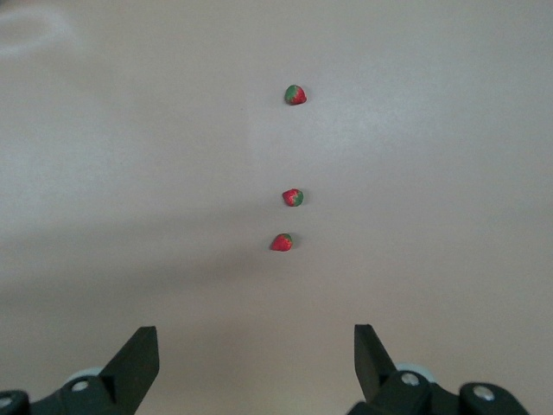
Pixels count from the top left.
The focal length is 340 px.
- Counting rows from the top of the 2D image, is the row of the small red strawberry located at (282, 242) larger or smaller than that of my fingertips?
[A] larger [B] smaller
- B
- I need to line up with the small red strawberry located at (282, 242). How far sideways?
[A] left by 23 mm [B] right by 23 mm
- B
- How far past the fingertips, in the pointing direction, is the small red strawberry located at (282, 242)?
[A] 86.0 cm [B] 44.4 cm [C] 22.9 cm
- B
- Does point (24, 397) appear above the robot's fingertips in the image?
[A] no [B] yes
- A
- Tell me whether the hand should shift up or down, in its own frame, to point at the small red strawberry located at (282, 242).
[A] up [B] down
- B
